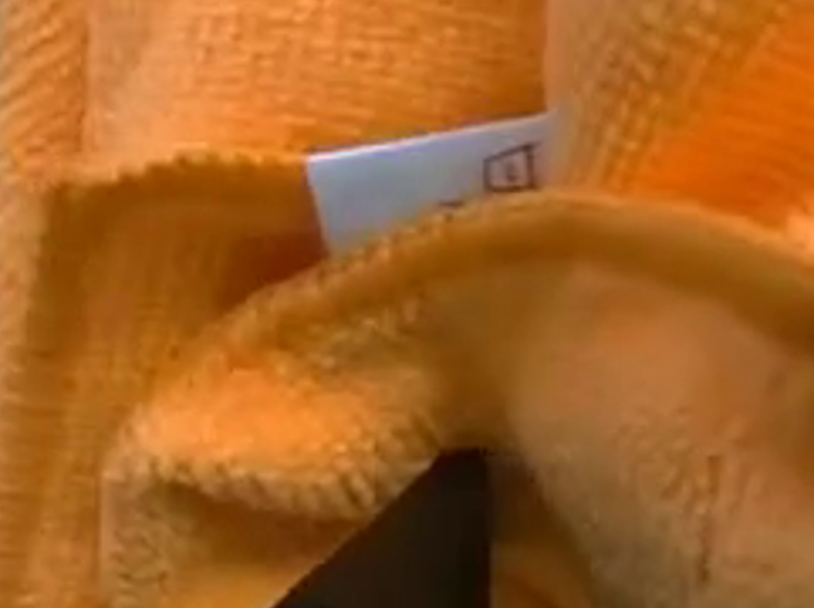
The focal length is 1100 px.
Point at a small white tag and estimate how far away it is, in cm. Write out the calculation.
Location: (390, 184)
Edge pixels: (318, 205), (538, 150)
Apparent span = √((538 - 318)² + (205 - 150)²) = 227 px
Actual span ≈ 2.0 cm
Distance from the camera = focal length × actual span / apparent span = 1100 × 2.0 / 227 = 9.7 cm
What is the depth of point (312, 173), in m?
0.098
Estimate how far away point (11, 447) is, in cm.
11.6
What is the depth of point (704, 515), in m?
0.079
